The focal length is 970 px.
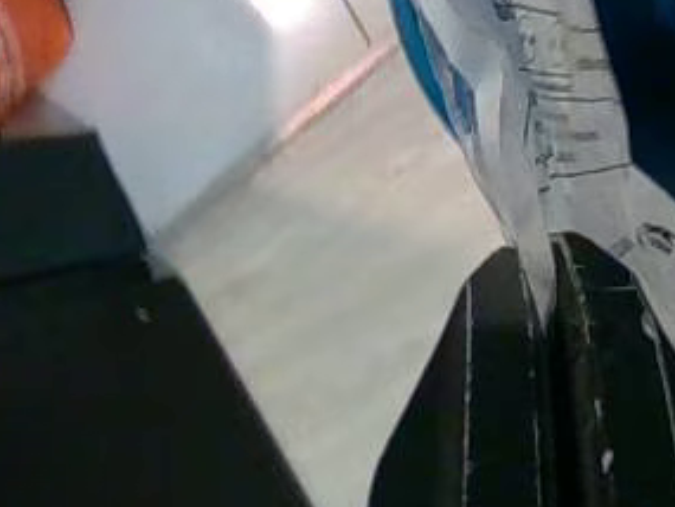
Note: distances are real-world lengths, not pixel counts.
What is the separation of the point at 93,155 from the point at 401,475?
96.4cm

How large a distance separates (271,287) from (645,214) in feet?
2.555

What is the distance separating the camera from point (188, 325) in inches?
37.47

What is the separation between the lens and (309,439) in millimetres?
919

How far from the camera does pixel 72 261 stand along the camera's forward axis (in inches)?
36.28

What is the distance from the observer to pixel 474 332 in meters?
0.082

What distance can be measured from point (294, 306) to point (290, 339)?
0.032 metres

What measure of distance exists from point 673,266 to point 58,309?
2.633 feet

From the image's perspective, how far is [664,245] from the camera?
0.141 m

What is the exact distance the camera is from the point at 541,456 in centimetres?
7.2

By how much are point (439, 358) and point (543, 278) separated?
15 mm

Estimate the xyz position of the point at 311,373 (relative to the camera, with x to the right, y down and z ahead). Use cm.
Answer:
(-2.1, 10.7, 90.2)

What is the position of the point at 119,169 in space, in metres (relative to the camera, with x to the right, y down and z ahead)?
(-0.216, -0.087, 1.005)

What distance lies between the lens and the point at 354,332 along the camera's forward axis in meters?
0.862

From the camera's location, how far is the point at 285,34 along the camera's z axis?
2.788 ft

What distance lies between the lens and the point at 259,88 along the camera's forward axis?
0.879m

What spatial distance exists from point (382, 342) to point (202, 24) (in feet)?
1.110

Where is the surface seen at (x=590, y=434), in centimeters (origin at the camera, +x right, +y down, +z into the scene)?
(1.9, 1.3, 7.1)
